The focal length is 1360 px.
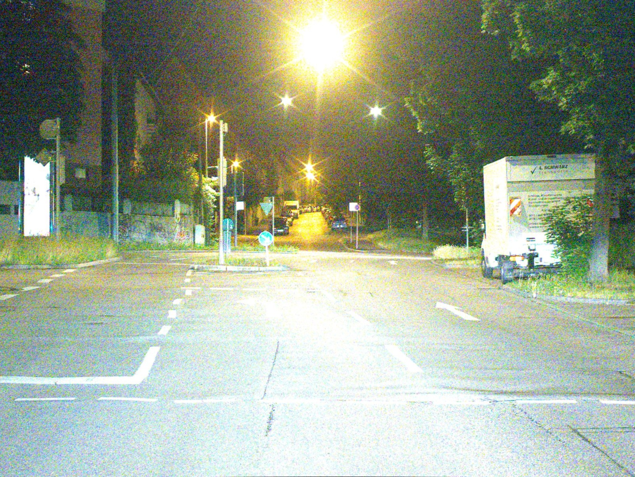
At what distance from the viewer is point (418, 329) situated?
1934 centimetres

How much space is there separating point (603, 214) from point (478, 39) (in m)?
13.0

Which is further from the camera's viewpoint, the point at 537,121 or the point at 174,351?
the point at 537,121

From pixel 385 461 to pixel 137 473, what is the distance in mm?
1598

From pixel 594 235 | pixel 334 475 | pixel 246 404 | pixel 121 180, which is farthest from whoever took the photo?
pixel 121 180

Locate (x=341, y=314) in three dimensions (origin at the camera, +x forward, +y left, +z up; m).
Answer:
(22.13, -0.40, -1.23)

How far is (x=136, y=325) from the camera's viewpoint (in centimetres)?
1922

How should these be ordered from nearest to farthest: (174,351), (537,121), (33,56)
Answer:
(174,351) < (537,121) < (33,56)

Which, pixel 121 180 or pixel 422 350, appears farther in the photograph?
pixel 121 180

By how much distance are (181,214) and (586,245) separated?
45.5 m

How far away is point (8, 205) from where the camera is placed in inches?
2503

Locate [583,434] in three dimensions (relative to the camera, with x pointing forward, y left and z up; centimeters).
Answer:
(990, -194, -142)

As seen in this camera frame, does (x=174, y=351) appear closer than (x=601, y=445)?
No

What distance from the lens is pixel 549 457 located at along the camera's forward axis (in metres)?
8.91

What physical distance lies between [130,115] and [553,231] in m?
40.9

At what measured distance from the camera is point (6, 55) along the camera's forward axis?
49.9 metres

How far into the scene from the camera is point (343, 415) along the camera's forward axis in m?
10.8

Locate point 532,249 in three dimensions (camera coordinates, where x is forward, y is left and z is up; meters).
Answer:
(31.52, -4.99, -0.25)

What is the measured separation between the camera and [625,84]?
26.2m

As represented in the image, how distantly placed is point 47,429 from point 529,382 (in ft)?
16.9

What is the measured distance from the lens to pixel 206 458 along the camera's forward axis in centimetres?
874

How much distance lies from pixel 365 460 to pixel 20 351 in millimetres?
7820

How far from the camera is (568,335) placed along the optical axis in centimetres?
1875
